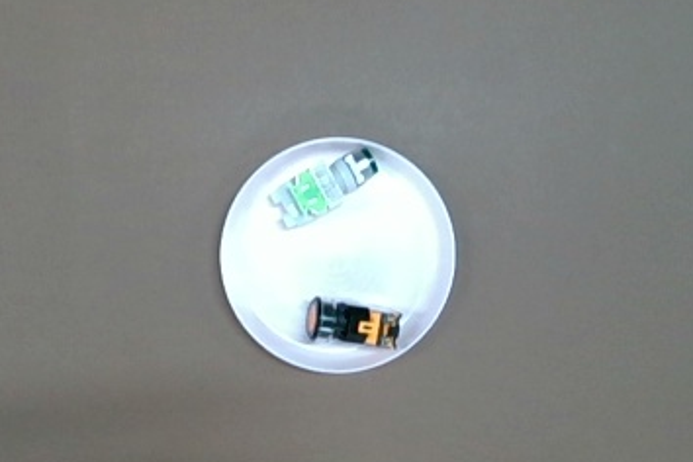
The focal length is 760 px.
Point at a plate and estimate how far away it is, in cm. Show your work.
Location: (380, 253)
Edges: (254, 339), (421, 173)
Span in the image = √((421 - 254)² + (339 - 173)²) = 235 px
Actual span ≈ 18.6 cm
Distance from the camera = focal length · actual span / span in the image = 760 · 18.6 / 235 = 60.2 cm
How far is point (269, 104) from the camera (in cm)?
60.9
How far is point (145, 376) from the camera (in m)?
0.618
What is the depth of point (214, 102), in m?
0.609
